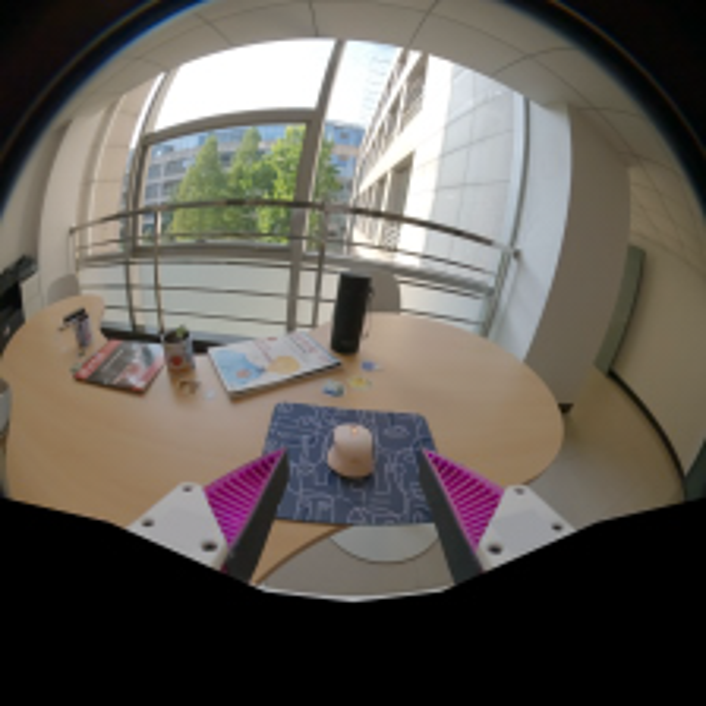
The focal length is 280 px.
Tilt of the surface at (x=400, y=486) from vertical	89 degrees
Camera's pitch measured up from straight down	61 degrees
